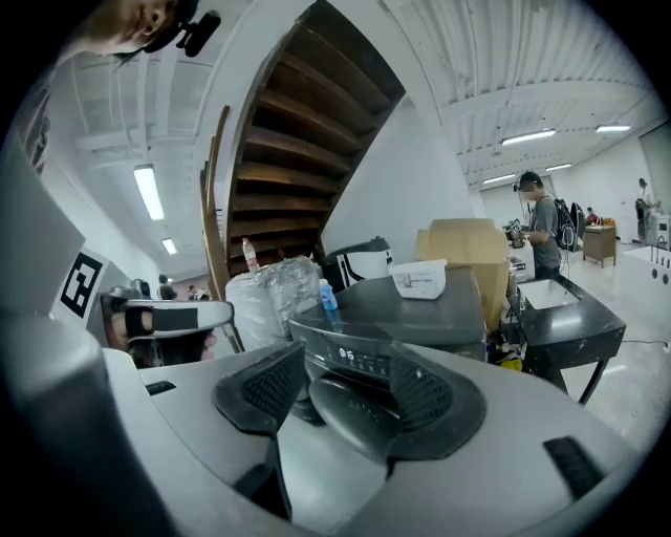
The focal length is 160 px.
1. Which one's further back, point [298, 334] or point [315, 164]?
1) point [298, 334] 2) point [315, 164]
2
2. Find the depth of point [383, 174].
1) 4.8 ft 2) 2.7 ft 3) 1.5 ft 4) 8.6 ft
1
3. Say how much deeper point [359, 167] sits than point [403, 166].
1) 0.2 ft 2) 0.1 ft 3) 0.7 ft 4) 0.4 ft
3
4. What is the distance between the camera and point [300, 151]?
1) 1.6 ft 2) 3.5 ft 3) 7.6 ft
2
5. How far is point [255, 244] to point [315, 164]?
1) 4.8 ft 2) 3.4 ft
2
